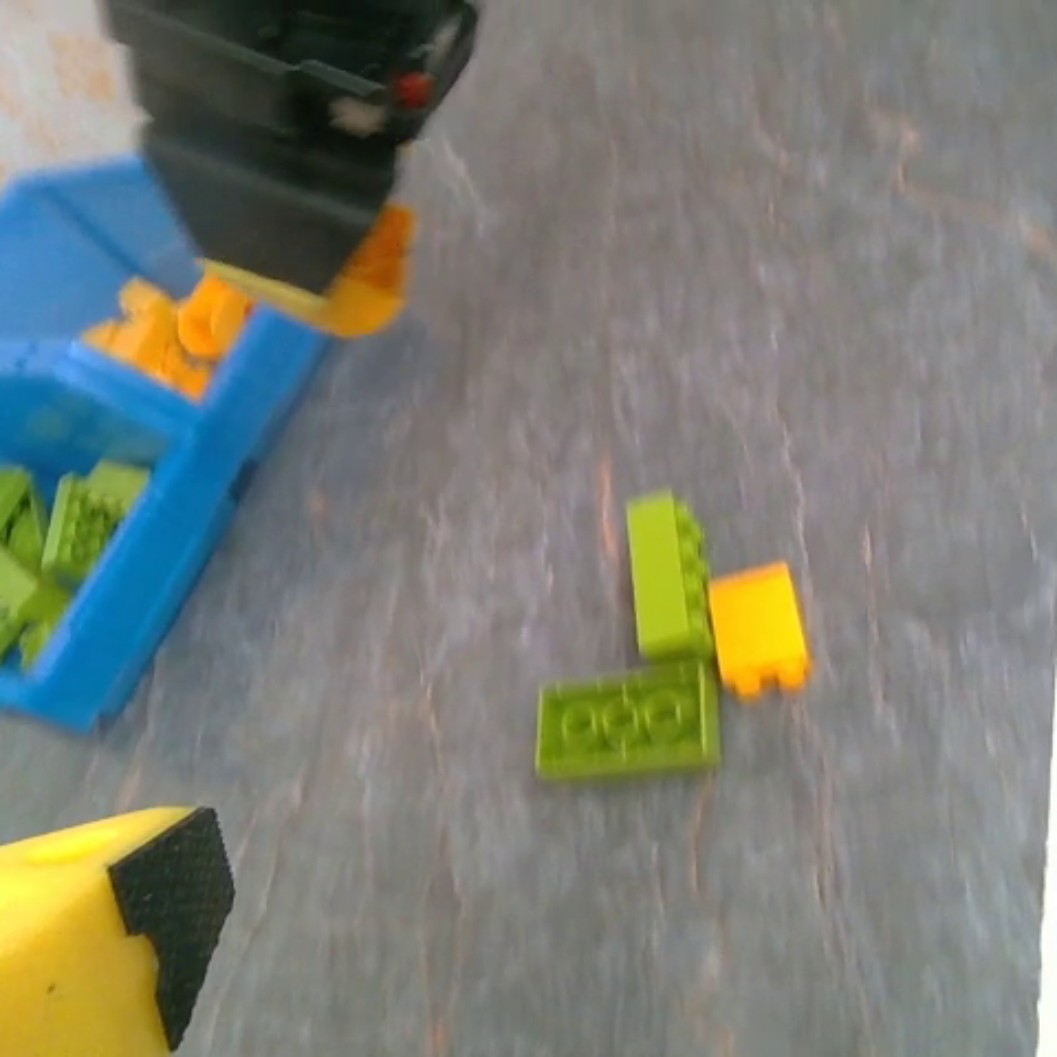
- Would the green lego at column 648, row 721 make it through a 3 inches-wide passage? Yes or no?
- Yes
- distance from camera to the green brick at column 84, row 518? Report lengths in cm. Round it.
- 49 centimetres
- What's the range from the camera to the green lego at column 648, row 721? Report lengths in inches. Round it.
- 12 inches
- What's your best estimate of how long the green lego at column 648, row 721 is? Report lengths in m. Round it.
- 0.07 metres
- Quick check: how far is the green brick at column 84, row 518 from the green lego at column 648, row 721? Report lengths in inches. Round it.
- 15 inches
